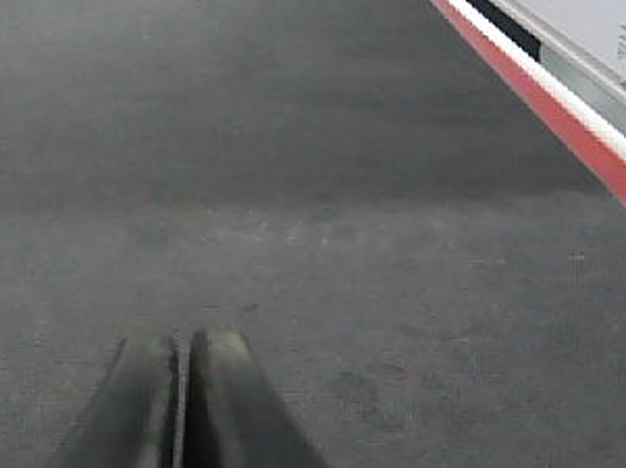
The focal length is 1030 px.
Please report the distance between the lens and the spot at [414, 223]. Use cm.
Around 62.1 centimetres
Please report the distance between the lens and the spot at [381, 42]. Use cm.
Around 101.0 centimetres
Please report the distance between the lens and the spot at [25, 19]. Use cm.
Around 109.4 centimetres
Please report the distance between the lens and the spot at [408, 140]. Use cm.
Around 75.8 centimetres
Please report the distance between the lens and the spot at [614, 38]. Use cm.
Around 79.1 centimetres
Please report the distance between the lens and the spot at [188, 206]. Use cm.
Around 63.6 centimetres
